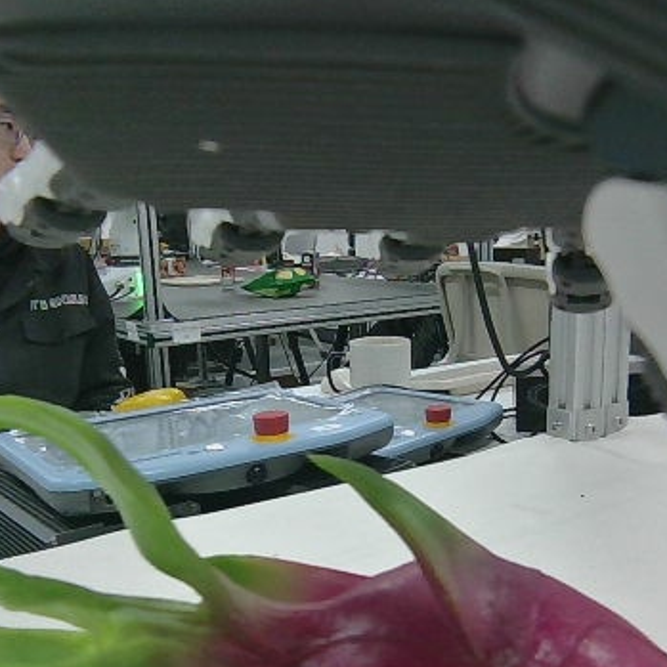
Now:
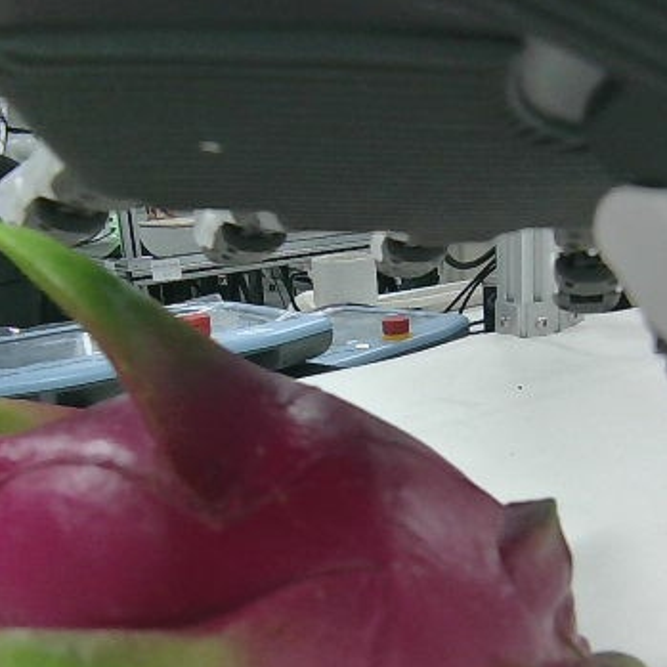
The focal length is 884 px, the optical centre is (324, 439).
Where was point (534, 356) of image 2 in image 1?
[587, 462]
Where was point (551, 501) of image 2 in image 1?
out of view
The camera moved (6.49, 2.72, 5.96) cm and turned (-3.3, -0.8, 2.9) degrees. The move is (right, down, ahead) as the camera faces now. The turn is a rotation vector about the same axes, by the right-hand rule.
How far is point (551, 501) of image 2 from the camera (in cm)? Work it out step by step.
In image 1: out of view, so can't triangulate
Depth ≈ 16.7 cm
